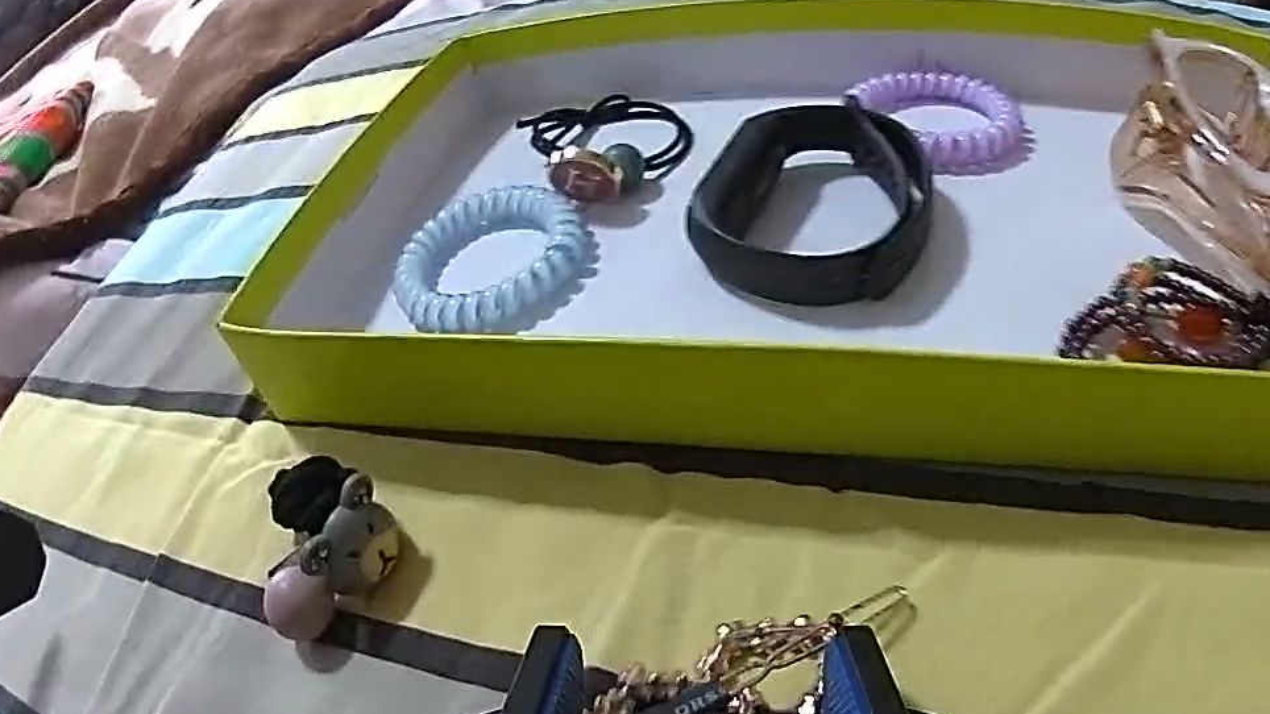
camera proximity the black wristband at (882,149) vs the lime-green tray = lime-green tray
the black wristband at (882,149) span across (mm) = 55
